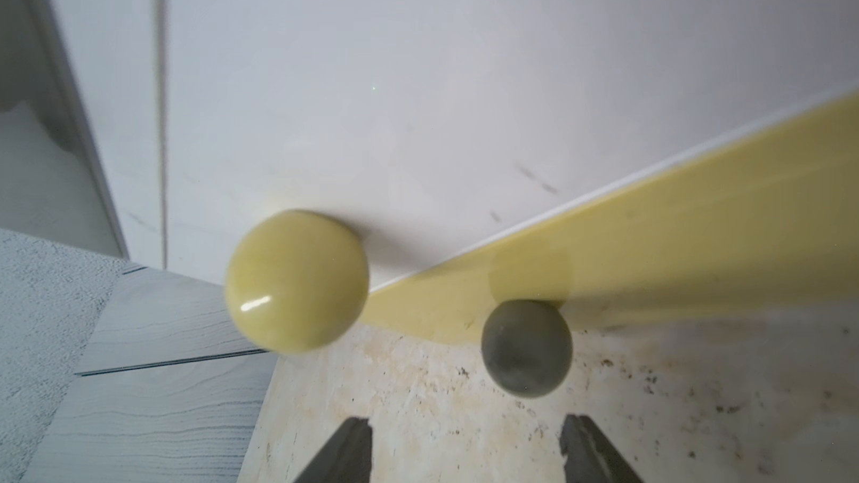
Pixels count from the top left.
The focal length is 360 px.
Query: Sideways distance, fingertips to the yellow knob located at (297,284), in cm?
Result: 3.2 cm left or so.
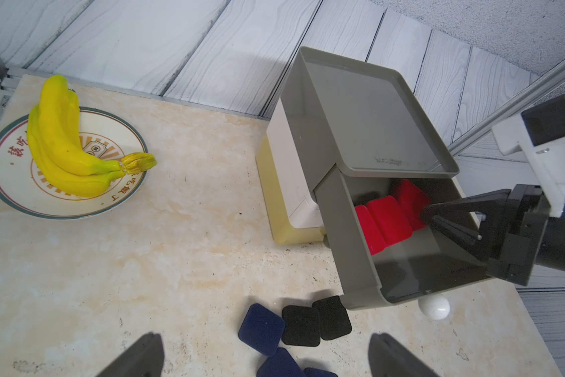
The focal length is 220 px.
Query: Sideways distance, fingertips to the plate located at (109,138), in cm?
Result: 25.4 cm left or so.
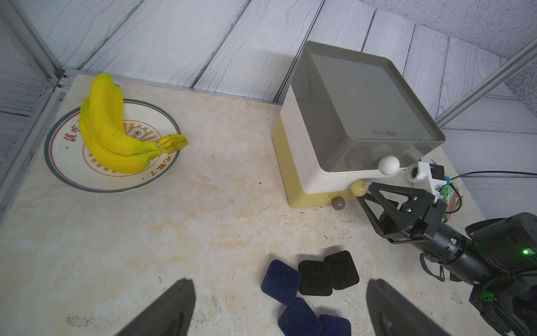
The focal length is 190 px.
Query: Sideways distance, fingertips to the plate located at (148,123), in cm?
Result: 25.8 cm left or so.
